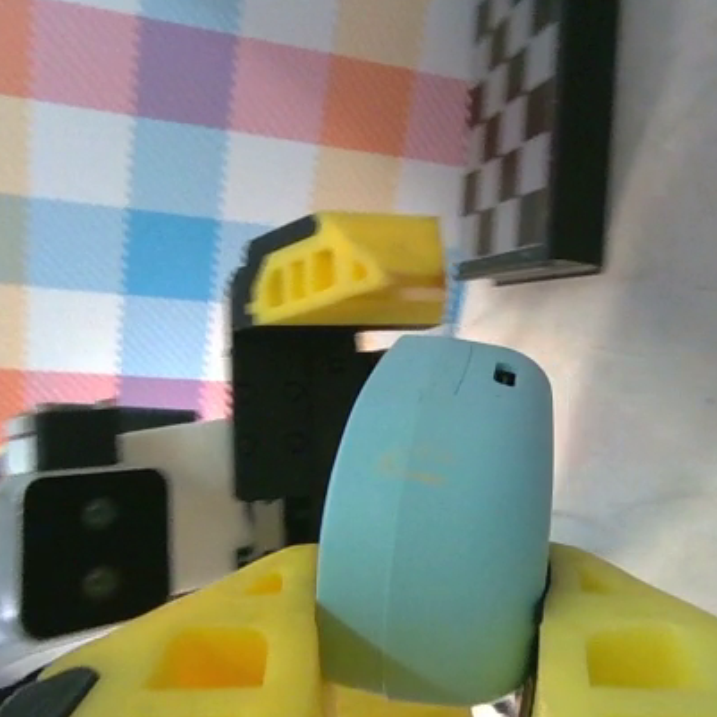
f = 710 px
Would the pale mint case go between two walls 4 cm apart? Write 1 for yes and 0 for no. 1
